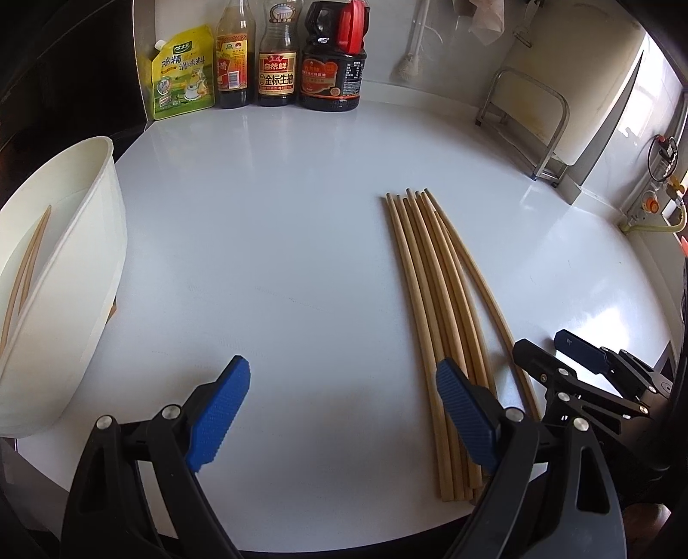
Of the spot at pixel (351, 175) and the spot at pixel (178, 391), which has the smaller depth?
the spot at pixel (178, 391)
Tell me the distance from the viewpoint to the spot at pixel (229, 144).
26.5 cm
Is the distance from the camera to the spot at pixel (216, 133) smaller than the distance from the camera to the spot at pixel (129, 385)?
nope
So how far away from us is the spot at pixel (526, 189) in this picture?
30.7 cm
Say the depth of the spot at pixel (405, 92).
39.8 cm
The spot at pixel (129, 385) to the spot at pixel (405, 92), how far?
58.3 cm
